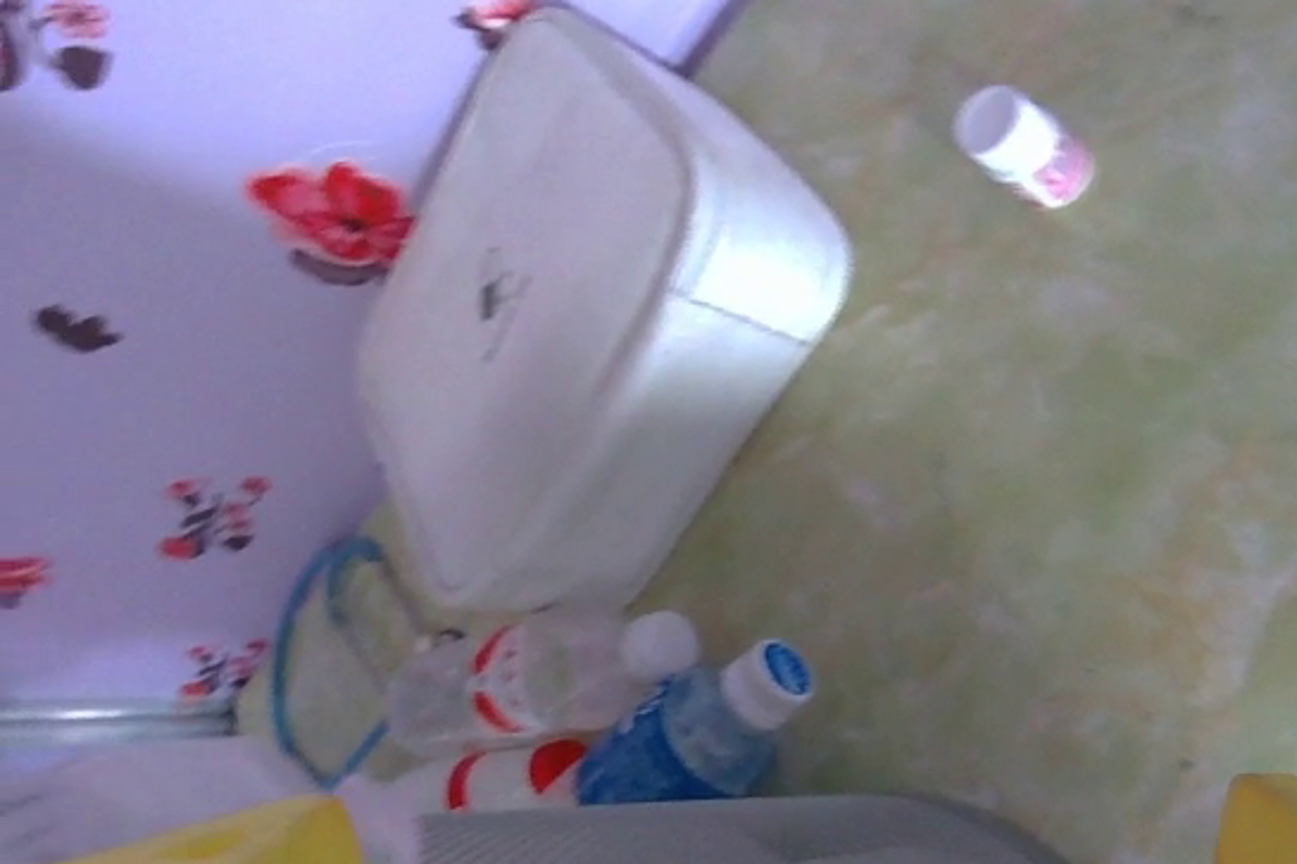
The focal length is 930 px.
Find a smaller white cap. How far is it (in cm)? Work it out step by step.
Pixel: (658, 646)
Opposite edges: (622, 661), (694, 628)
Size in pixels = √((694 - 622)² + (661 - 628)²) = 79 px
Actual size ≈ 3.5 cm
Distance = focal length · actual size / size in pixels = 930 · 3.5 / 79 = 41.2 cm
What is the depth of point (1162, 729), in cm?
29.7
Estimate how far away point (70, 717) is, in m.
0.834
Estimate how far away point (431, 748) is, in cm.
51.7
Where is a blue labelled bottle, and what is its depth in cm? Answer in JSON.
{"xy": [700, 741], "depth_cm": 36.6}
